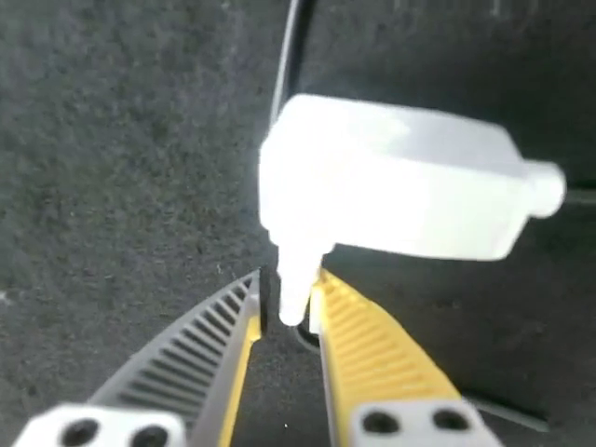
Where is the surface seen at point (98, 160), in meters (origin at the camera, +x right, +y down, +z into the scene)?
(-0.049, -0.015, 0.111)

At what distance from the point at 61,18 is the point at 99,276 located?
0.256 ft

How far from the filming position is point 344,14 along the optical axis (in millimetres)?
85

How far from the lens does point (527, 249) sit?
4.62 inches

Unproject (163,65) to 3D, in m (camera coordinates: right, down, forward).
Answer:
(-0.028, -0.034, 0.095)

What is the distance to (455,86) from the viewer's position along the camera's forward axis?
0.302 feet

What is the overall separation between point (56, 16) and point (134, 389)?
0.079 meters

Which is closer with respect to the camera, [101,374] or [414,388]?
[414,388]

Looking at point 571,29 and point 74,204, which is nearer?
point 571,29

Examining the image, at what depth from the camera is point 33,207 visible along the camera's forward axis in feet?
0.399

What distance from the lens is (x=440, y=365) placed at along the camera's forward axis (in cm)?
15.2

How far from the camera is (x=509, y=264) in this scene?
12.1 centimetres

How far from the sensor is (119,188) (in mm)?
116

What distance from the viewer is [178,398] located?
0.268 ft

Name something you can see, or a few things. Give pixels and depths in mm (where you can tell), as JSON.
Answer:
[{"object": "black counter", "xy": [113, 140], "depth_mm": 107}, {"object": "white connector block", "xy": [396, 191]}, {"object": "short white stub", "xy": [295, 280], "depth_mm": 106}]

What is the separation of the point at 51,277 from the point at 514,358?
0.158 m

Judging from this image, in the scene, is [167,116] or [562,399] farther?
[562,399]

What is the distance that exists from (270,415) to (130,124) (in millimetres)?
135
